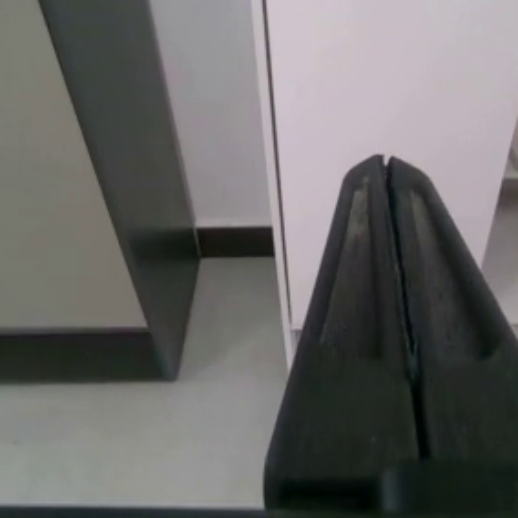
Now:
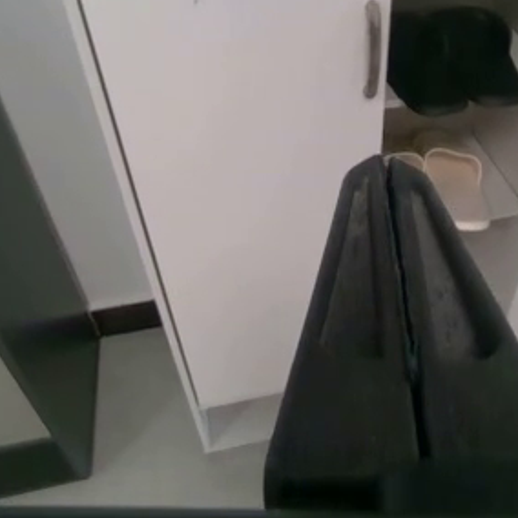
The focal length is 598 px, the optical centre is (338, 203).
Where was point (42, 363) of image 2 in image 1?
[151, 255]
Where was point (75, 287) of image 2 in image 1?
[187, 203]
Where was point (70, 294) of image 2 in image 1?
[182, 209]
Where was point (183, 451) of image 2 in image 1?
[268, 376]
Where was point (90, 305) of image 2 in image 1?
[196, 222]
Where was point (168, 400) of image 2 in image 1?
[260, 326]
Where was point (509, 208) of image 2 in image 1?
out of view
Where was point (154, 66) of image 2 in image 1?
out of view
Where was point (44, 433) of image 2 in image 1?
[143, 324]
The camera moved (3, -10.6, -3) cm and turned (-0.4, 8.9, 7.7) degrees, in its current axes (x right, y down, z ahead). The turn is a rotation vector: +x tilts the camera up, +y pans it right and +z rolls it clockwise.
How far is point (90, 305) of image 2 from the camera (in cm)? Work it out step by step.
Match in image 1: (196, 222)
Lens distortion: small
Without the rotation = (196, 222) rotated by (0.4, -8.9, -7.7) degrees = (97, 245)
Shift in y = 245 - 305 = -60 px
Pixels from centre = 245 - 203 = 42 px
Depth = (focal length · move down - pixels from centre · move ahead) / shift = (598 · (-10.6) - 42 · (-3)) / (-60) = (-6338.8 - (-126)) / (-60) = -6212.8 / (-60) = 103.5 cm
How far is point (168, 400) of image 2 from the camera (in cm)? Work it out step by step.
Match in image 1: (260, 326)
Lens distortion: small
Without the rotation = (260, 326) rotated by (0.4, -8.9, -7.7) degrees = (181, 341)
Shift in y = 341 - 400 = -59 px
Pixels from centre = 341 - 203 = 138 px
Depth = (focal length · move down - pixels from centre · move ahead) / shift = (598 · (-10.6) - 138 · (-3)) / (-59) = (-6338.8 - (-414)) / (-59) = -5924.8 / (-59) = 100.4 cm
